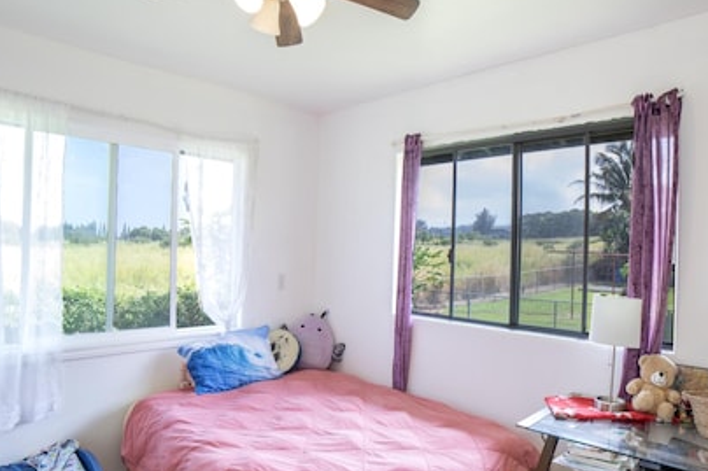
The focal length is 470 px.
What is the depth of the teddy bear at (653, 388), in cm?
206.8
